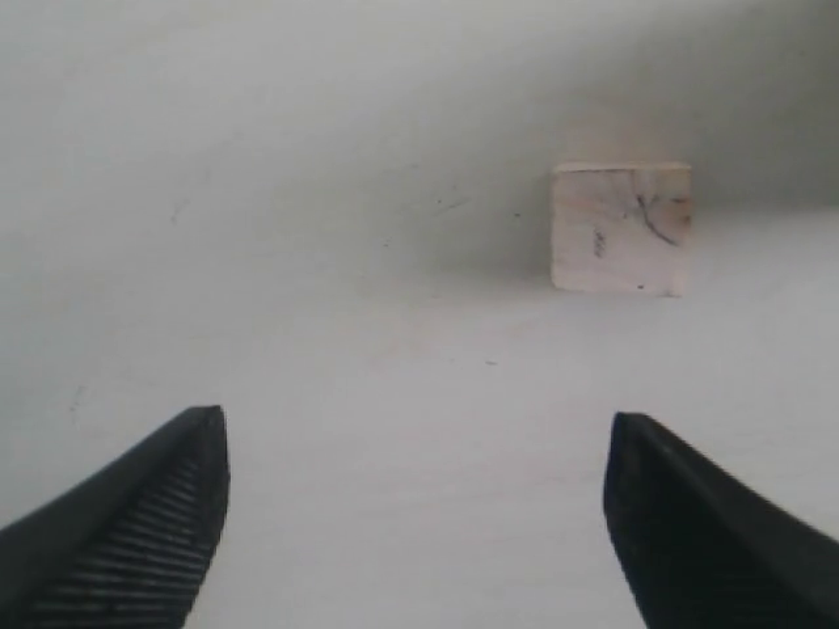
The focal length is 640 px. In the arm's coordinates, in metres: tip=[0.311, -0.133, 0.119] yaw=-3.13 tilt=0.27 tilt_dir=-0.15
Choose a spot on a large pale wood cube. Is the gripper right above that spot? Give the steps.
Large pale wood cube: at (622, 215)
Going straight down, the gripper lands at: (516, 259)
Gap right in the image ≈ 0.035 m
Gap up in the image ≈ 0.027 m
Image right, in the arm's axes = (cos(yaw), sin(yaw)) = (cos(-3.13), sin(-3.13)) = (-1.000, -0.012)
Image up, in the arm's axes = (-sin(yaw), cos(yaw)) = (0.012, -1.000)
Move = gap right × image right + gap up × image up = 0.035 × (-1.000, -0.012) + 0.027 × (0.012, -1.000) = (-0.035, -0.027) m
New position = tip + move = (0.311, -0.133) + (-0.035, -0.027) = (0.276, -0.160) m
Length of the move = √((-0.035)² + (-0.027)²) = 0.044 m
Lined up (within 0.02 m)? 0.044 ≥ 0.02, so no
